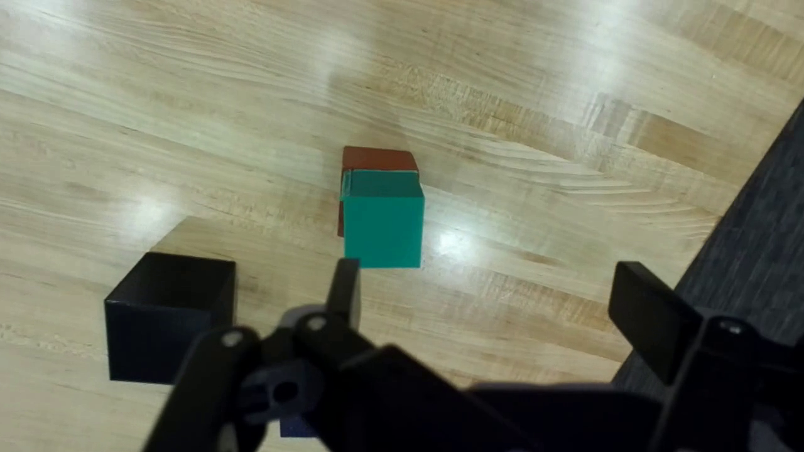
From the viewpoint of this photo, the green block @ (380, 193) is 25 centimeters away.
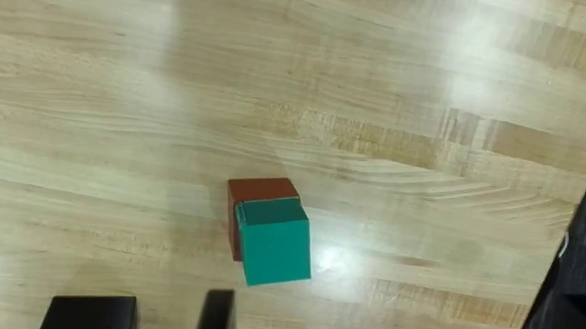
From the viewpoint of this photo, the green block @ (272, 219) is 38 centimeters away.
